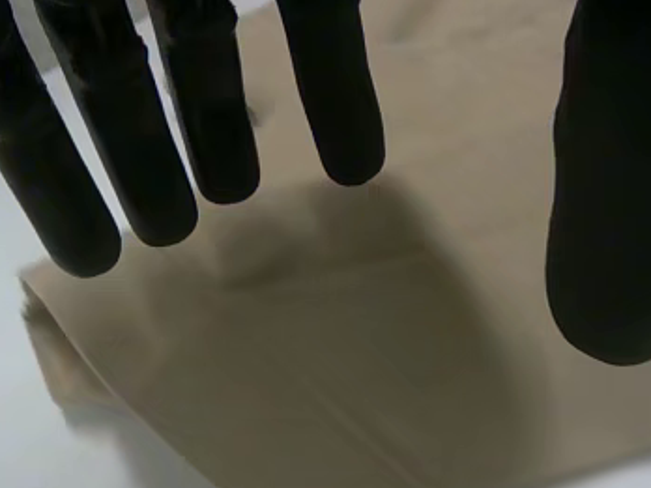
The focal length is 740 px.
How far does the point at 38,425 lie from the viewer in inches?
10.80

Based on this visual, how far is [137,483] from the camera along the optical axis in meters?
0.23

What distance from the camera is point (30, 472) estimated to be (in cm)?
25.4

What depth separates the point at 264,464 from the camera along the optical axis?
0.22 meters

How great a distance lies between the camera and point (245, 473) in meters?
0.22

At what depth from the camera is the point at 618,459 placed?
0.19 metres

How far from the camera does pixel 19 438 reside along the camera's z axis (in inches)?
10.72
